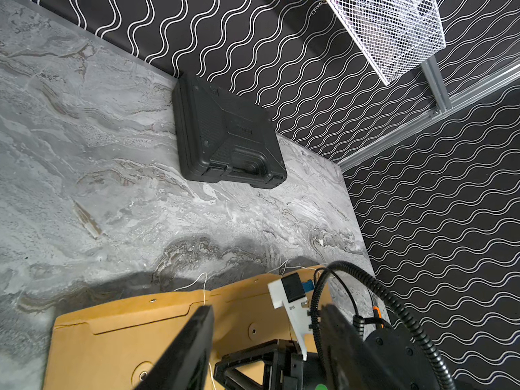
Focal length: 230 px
Let me know the depth of the tool case at column 228, row 145. (in centimeters)
41 centimetres.
Estimate how far the tool case at column 228, row 145 sits to the left or right of the gripper tips. (in centimeters)
7 centimetres to the left.
